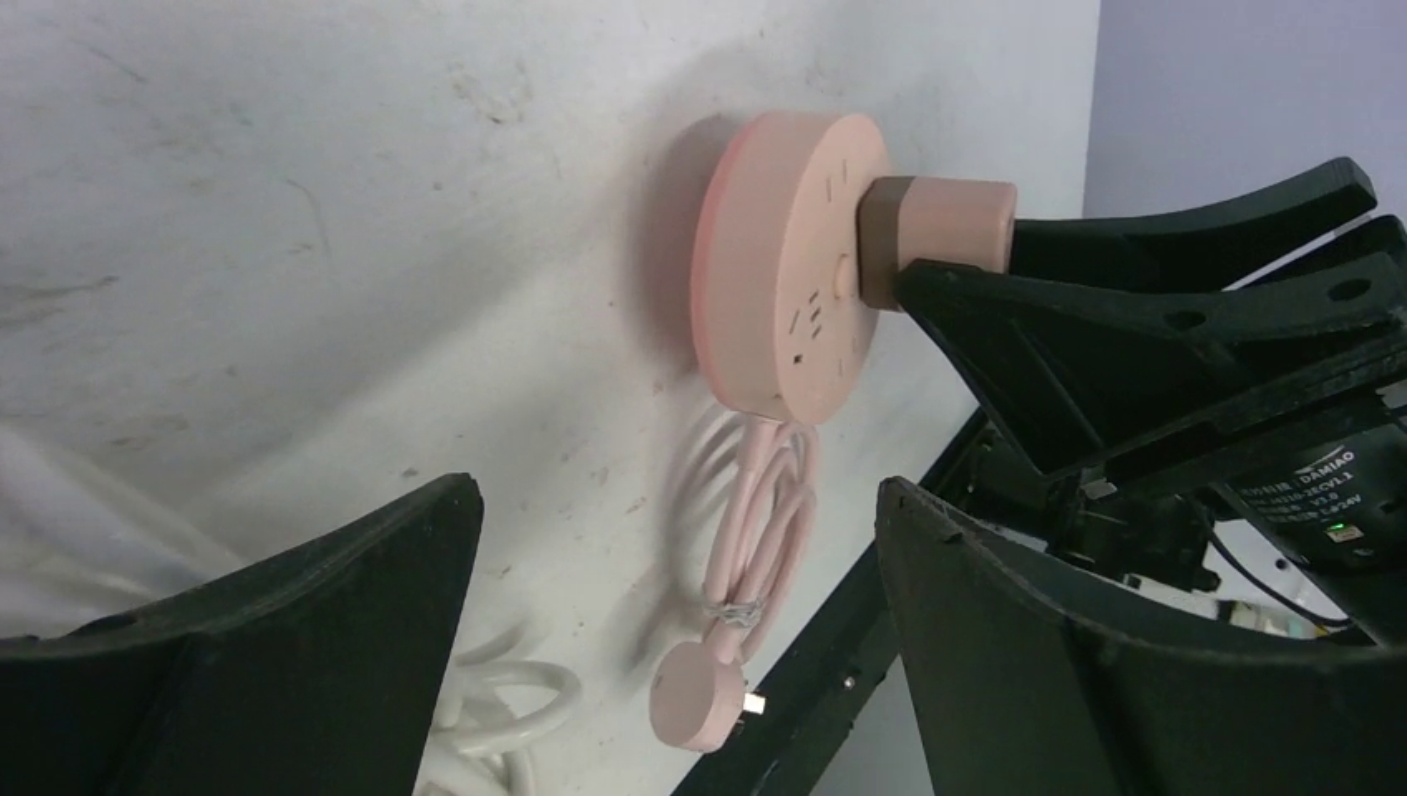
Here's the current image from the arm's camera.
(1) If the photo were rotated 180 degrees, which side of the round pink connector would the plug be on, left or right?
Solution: left
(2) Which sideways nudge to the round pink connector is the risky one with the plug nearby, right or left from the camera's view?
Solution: right
